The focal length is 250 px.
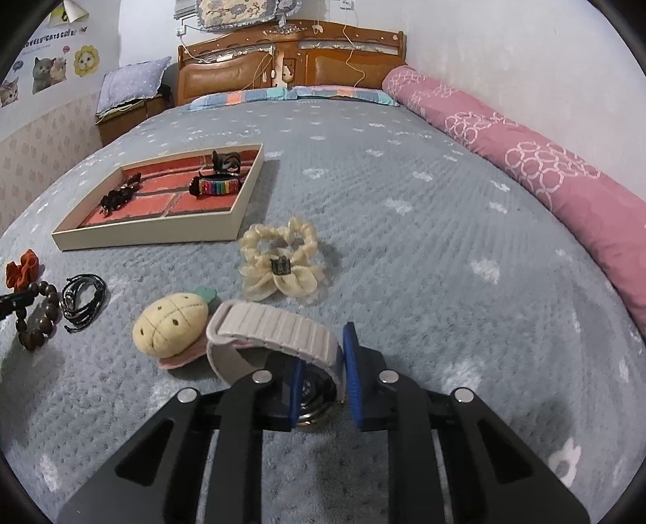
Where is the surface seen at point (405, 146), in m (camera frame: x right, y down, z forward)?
(0.192, -0.280, 0.521)

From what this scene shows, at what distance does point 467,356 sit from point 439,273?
8.8 centimetres

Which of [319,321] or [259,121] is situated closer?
[319,321]

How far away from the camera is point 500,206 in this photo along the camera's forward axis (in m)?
0.330

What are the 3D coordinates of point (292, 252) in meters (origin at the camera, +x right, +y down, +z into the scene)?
(-0.029, -0.011, 0.228)

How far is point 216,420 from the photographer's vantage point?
0.060 meters

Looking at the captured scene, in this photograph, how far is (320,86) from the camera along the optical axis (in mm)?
1346

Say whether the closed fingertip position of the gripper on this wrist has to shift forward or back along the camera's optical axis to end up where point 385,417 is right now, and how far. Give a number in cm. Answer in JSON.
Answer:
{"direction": "back", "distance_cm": 6.7}

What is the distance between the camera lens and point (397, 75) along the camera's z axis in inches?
48.17

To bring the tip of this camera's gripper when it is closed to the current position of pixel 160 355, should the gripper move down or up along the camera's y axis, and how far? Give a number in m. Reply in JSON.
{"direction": "down", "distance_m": 0.021}

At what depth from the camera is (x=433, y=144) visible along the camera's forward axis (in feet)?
1.871

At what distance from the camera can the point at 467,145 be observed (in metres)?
0.629

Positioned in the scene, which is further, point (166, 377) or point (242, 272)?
point (242, 272)

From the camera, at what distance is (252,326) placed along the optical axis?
91 millimetres

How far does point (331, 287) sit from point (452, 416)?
15.3cm

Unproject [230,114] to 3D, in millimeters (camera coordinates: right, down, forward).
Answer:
(-404, -650, 881)

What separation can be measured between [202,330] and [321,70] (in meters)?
1.900

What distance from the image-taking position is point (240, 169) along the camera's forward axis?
0.350m

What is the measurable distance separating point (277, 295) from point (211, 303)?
53 millimetres

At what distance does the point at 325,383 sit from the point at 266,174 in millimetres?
336

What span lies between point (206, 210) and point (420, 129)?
30.04 inches

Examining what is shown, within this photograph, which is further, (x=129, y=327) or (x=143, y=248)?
(x=143, y=248)

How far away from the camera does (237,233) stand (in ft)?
0.816

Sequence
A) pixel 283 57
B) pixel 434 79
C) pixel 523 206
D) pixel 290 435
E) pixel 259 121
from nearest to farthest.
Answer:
pixel 290 435 → pixel 523 206 → pixel 259 121 → pixel 434 79 → pixel 283 57

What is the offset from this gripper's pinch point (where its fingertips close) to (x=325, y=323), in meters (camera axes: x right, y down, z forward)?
(0.000, 0.006, 0.049)

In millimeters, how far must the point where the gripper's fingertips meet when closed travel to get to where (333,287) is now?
77

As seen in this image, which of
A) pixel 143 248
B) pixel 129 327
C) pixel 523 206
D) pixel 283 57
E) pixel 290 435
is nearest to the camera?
pixel 290 435
